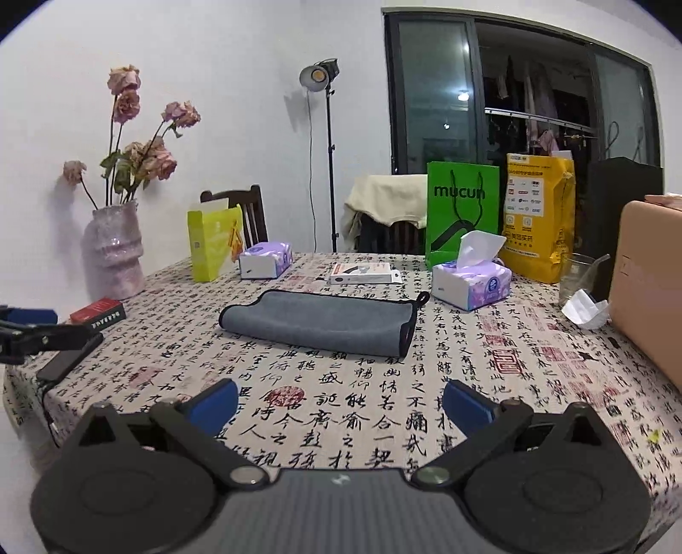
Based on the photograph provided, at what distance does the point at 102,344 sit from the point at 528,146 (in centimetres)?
349.3

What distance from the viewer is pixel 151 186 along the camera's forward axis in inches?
32.28

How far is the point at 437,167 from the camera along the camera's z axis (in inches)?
26.11

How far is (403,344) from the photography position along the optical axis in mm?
393

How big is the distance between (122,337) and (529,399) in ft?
2.083

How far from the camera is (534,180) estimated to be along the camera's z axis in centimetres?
59.4

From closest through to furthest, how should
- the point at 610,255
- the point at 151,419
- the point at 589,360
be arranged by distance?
the point at 151,419
the point at 589,360
the point at 610,255

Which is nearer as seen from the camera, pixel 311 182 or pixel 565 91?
pixel 311 182

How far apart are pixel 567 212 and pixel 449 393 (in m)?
0.742

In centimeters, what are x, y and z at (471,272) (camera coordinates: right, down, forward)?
(22.7, -6.1, 52.7)

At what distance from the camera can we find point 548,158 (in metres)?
0.545

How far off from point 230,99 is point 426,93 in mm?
1415

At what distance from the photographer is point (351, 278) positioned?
0.677m

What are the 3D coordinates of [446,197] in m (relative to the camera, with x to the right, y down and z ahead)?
(0.243, -0.257, 0.684)

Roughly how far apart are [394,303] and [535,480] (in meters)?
0.505

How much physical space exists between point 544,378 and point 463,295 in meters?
0.222

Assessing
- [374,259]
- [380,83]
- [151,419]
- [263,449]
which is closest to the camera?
[151,419]

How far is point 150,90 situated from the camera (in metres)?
0.698

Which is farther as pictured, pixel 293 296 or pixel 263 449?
pixel 293 296

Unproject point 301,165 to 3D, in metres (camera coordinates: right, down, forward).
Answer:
(-0.272, -0.920, 1.919)

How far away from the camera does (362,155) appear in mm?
1949

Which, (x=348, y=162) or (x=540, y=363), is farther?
(x=348, y=162)

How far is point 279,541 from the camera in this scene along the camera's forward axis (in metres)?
0.038
